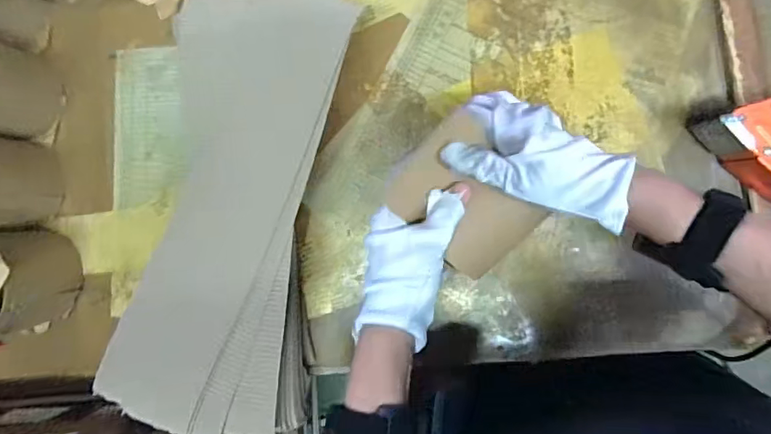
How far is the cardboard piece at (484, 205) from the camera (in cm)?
39.5
